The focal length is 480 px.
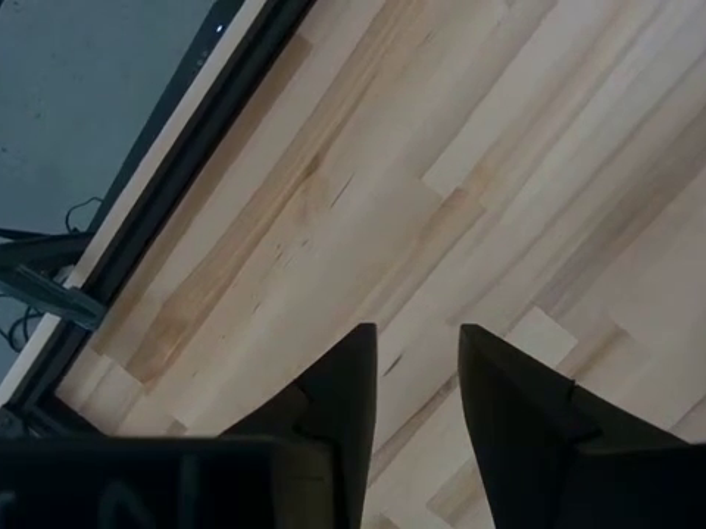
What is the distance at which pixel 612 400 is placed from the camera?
1.099ft

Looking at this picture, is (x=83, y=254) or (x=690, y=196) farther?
(x=83, y=254)

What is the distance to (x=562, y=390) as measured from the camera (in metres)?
0.07

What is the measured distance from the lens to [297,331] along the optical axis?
1.203 feet

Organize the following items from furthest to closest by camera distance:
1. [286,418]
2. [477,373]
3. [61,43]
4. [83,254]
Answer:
[61,43]
[83,254]
[477,373]
[286,418]

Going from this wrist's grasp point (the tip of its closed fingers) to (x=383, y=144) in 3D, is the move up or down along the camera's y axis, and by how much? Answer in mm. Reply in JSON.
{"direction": "up", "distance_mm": 105}

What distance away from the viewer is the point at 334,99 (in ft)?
1.11

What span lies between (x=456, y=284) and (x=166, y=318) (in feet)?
0.74

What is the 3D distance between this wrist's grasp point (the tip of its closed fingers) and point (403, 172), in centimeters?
24.4

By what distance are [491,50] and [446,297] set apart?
0.17 m

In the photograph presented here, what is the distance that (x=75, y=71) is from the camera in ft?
4.11

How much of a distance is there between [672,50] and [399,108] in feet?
0.60

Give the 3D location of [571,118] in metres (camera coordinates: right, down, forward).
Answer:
(0.147, -0.099, 0.312)

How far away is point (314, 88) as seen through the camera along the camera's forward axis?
33.9cm

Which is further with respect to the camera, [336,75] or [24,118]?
[24,118]

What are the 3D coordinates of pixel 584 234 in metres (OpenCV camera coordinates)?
(0.161, -0.021, 0.322)

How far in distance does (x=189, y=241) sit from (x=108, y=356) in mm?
120

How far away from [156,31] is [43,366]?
40.82 inches

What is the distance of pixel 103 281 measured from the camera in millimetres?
370

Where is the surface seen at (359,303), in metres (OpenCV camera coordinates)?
(0.005, 0.029, 0.356)

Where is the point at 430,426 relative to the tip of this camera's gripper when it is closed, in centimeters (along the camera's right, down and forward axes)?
(4.2, 10.4, 25.3)

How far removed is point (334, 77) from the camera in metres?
0.34

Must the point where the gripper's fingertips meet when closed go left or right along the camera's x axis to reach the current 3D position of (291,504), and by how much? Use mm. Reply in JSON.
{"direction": "left", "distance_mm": 22}

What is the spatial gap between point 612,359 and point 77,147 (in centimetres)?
136.8

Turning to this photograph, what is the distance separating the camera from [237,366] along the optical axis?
379 mm

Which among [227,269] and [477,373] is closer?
[477,373]

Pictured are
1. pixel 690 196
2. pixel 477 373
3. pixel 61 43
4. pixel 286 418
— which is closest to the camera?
pixel 286 418
